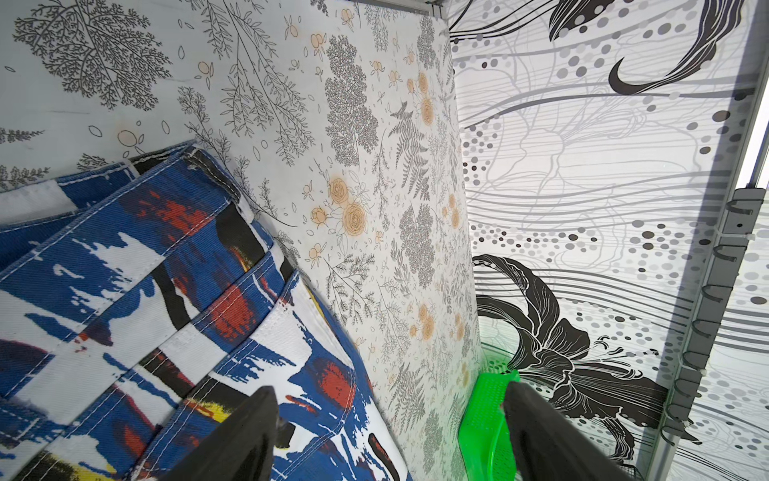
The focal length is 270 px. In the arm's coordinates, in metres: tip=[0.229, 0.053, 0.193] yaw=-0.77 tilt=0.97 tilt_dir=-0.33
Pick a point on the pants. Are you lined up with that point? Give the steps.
Pants: at (166, 292)
Spot straight below the gripper: (210, 303)
Error right in the image ≈ -0.023 m
Error up in the image ≈ 0.012 m
Image right, in the arm's axes = (cos(yaw), sin(yaw)) = (cos(-0.77), sin(-0.77)) = (0.718, -0.696)
Image up, in the arm's axes = (-sin(yaw), cos(yaw)) = (0.696, 0.718)
Move = error right × image right + error up × image up = -0.023 × (0.718, -0.696) + 0.012 × (0.696, 0.718) = (-0.008, 0.025) m
Target = tip + move = (0.229, 0.053) + (-0.008, 0.025) = (0.221, 0.078) m
Length of the move = √((-0.008)² + 0.025²) = 0.026 m
Lined up (within 0.02 m)? 0.026 ≥ 0.02, so no
